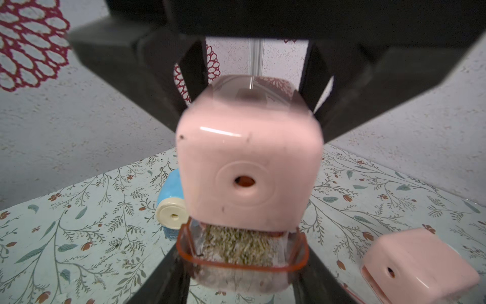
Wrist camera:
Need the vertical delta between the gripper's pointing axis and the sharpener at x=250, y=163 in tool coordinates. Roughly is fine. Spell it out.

Up fifty-nine millimetres.

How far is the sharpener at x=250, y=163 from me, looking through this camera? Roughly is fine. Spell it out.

Fifty-five millimetres.

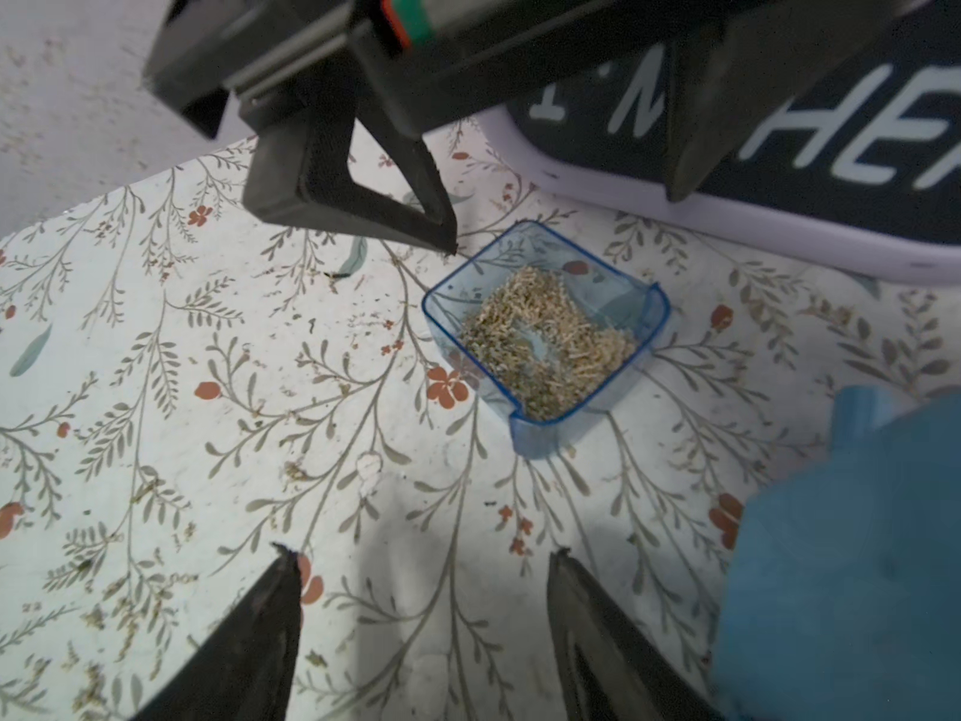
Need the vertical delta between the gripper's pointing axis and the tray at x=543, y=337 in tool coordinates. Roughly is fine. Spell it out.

Up twenty-eight millimetres.

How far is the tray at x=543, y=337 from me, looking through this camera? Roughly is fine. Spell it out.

One hundred forty-five millimetres.

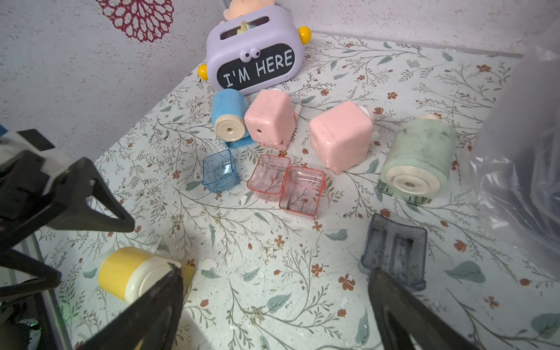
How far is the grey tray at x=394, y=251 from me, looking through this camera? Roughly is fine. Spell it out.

Two hundred twenty-nine millimetres.

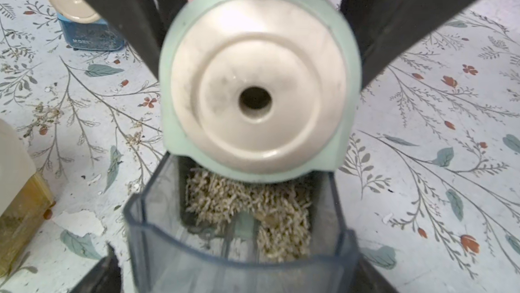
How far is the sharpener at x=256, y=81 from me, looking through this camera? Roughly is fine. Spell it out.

Seventy-seven millimetres.

